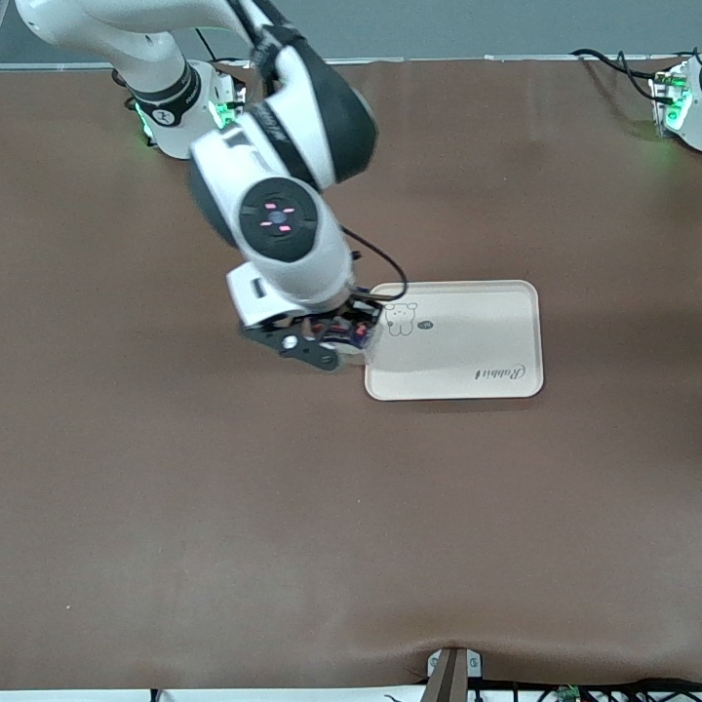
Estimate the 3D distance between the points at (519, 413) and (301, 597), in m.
0.452
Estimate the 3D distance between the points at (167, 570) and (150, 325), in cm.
43.2
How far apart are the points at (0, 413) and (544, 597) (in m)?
0.967
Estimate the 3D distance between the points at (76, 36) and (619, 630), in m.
1.206
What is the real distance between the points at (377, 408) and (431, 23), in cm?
192.1
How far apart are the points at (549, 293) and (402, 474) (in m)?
0.415
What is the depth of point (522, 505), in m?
1.033
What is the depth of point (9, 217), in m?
1.250
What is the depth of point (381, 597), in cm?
99.3
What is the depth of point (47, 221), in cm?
124.0
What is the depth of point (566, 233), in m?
1.214
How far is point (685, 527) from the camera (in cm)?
101.6
